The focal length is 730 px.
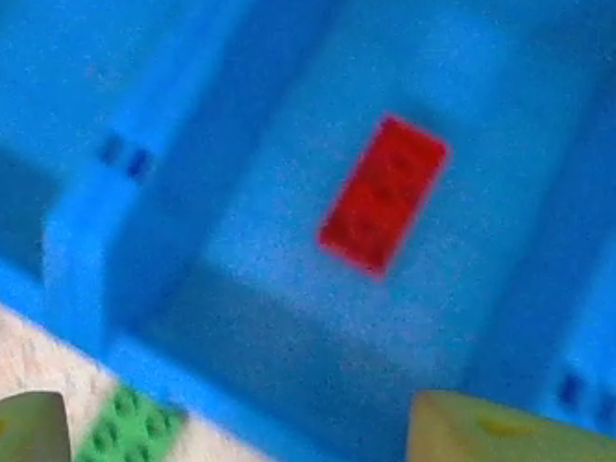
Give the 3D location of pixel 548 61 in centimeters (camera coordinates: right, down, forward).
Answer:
(11.2, -8.0, 34.8)

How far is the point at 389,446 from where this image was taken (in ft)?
1.035

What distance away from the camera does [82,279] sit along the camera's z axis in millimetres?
235

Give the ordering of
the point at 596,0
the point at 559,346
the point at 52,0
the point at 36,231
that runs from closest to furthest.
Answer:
the point at 559,346
the point at 596,0
the point at 36,231
the point at 52,0

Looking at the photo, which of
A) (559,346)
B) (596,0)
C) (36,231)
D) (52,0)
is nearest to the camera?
(559,346)

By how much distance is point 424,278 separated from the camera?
1.077ft

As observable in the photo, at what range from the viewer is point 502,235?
331mm

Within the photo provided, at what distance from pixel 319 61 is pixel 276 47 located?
6.4cm

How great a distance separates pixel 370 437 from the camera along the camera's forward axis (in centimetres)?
31.6

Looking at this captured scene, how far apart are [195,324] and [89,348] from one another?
6.5cm

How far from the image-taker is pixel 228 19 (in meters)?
0.237

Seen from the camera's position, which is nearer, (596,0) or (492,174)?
(596,0)

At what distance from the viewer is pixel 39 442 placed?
8.0 cm

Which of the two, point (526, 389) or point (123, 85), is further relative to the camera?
point (123, 85)

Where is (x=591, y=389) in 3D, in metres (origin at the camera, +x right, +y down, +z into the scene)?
(0.077, 0.043, 0.212)

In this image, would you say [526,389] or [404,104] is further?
[404,104]

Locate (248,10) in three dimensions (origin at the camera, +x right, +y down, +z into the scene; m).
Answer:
(-0.020, -0.075, 0.239)

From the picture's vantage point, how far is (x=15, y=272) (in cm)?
27.5

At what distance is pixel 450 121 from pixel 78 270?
0.623 feet

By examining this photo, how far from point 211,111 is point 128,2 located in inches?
5.55

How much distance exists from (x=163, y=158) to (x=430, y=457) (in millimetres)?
160

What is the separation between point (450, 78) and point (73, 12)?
193 millimetres

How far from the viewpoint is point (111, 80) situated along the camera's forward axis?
1.141ft
